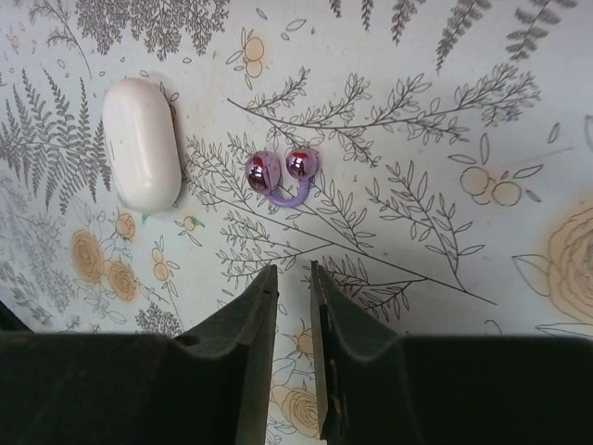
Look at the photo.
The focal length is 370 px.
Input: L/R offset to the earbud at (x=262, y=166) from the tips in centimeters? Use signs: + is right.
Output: -1.3
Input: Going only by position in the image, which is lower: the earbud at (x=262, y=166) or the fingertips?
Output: the fingertips
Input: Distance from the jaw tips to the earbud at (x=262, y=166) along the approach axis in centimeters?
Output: 3.2
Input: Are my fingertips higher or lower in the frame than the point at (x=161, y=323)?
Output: higher
